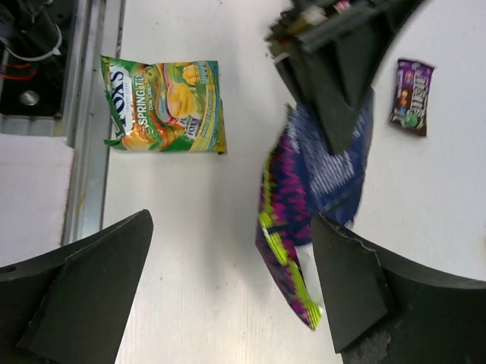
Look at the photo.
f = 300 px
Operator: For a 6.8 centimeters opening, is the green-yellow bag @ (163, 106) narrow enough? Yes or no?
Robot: no
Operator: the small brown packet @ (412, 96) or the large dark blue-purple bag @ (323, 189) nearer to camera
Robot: large dark blue-purple bag
